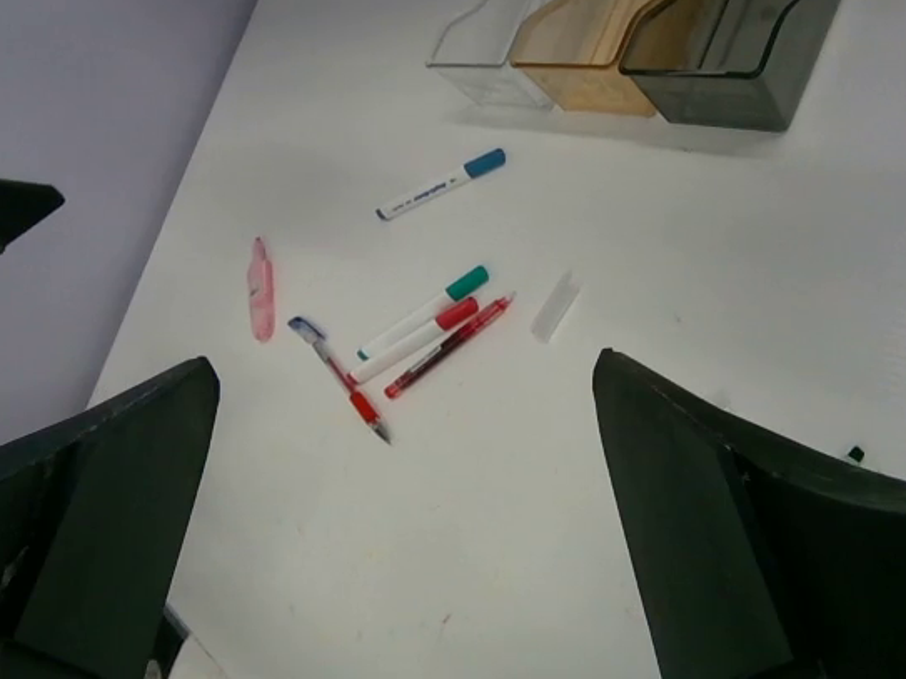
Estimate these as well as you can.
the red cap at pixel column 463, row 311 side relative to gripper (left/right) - Right.
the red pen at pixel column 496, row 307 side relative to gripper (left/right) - Right.
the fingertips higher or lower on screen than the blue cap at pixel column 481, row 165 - Lower.
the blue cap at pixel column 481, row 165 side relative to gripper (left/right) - Right.
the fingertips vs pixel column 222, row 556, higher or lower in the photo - Higher.
